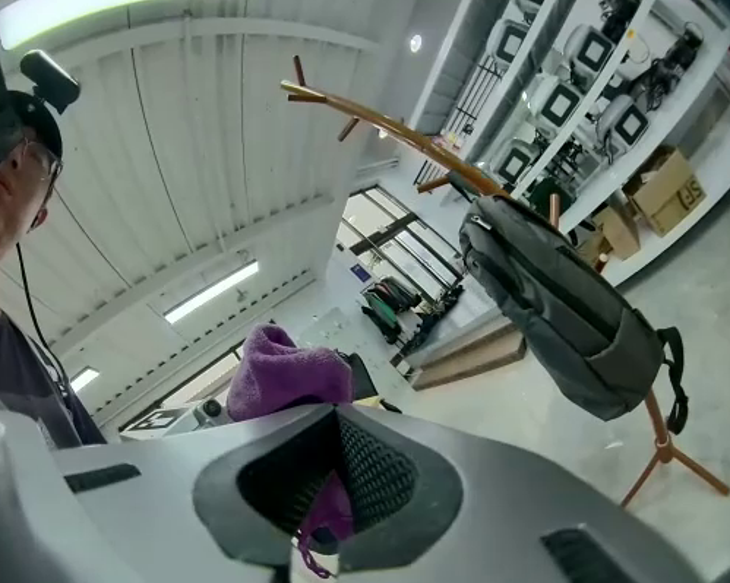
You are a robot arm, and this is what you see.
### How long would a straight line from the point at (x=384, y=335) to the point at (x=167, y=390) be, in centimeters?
I get 420.0 cm.

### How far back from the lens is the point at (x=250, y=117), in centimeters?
Approximately 143.4 cm.

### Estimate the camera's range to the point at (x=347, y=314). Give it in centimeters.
Approximately 434.5 cm.

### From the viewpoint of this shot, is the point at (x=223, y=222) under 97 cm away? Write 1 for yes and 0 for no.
0

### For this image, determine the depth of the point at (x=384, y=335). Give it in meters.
I'd say 4.369 m.

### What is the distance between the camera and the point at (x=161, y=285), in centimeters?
The point at (x=161, y=285) sits about 170.0 cm away.

